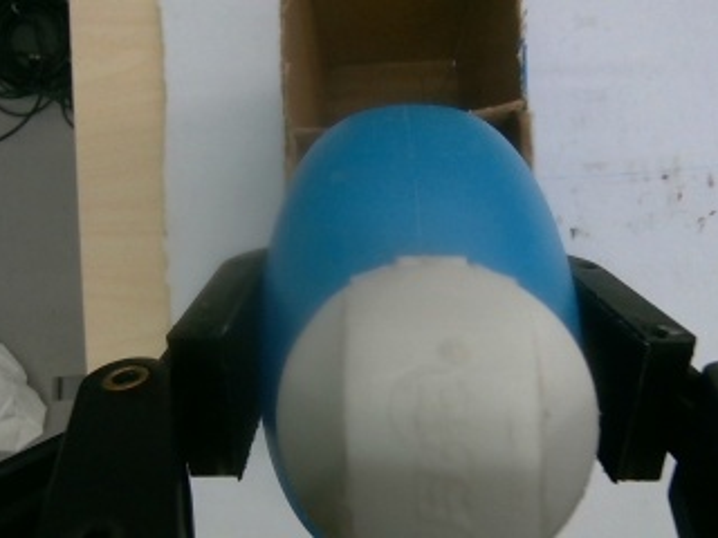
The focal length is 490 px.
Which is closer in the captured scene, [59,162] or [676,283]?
[676,283]

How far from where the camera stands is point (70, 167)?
94.0cm

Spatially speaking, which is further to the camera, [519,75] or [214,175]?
[214,175]

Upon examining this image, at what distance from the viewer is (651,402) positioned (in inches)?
2.88

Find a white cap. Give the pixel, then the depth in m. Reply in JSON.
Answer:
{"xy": [438, 393], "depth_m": 0.056}

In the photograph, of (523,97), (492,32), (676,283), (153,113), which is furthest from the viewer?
(153,113)

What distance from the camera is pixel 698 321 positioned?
1.114ft

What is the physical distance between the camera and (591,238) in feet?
1.127

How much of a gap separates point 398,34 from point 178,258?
218mm

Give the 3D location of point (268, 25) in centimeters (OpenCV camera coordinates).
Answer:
(-6.8, -18.1, 35.9)

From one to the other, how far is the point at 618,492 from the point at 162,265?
36.8 cm

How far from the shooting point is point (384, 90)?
1.117ft

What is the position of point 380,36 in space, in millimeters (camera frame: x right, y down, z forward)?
(13, -145, 302)

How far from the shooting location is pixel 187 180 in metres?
0.358

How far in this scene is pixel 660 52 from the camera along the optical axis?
343mm

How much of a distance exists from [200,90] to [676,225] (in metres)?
0.357

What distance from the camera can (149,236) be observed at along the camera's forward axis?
0.365 m

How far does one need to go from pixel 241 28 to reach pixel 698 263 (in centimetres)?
37.1
